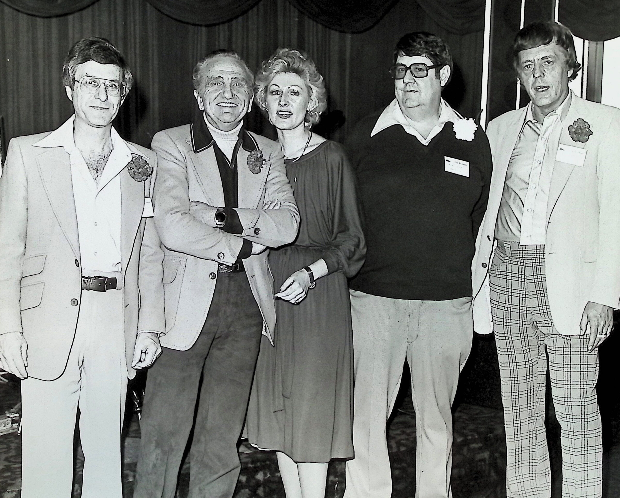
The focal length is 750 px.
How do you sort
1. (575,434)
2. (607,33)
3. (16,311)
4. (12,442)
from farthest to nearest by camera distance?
(607,33)
(12,442)
(575,434)
(16,311)

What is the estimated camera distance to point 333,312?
113 inches

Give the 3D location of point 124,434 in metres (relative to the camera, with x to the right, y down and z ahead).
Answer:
(-0.72, 0.72, 2.89)

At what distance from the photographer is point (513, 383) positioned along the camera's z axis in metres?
3.04

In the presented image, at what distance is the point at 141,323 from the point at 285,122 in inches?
36.3

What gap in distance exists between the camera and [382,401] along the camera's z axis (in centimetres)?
292

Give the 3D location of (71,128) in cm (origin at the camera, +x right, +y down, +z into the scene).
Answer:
(-83, -42, 261)

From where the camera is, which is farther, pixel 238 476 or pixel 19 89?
pixel 19 89

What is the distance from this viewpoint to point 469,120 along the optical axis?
9.82ft

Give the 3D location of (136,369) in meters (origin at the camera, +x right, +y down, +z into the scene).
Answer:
(-0.63, 0.44, 2.69)

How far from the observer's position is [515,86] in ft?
18.2

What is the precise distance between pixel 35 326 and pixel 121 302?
29cm

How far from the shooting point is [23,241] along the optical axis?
250 centimetres

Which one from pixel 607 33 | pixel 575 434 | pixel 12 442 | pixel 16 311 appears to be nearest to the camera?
pixel 16 311

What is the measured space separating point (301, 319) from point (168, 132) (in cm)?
86

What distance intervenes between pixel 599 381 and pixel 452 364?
220cm

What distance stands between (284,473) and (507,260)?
1224 millimetres

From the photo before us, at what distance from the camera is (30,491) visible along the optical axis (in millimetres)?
2541

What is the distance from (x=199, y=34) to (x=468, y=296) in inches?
166

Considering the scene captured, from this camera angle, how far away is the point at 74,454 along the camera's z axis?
3125 millimetres

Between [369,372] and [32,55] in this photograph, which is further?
[32,55]

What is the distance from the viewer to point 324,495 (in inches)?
111

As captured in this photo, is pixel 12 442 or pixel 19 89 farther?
pixel 19 89
